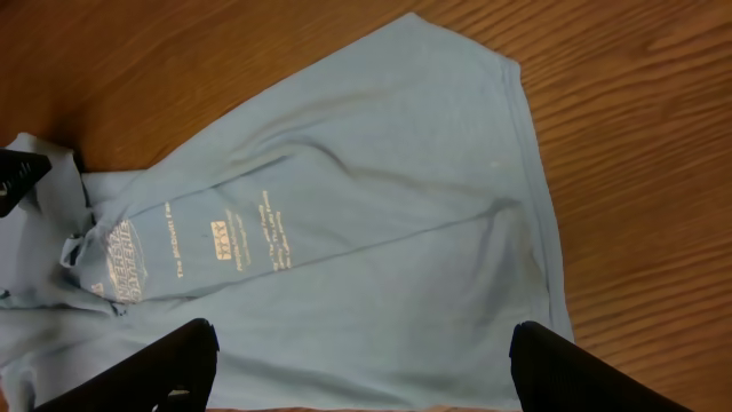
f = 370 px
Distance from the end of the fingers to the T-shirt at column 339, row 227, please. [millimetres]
264
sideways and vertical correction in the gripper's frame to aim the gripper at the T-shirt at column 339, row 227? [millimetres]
left: 24; down: 97
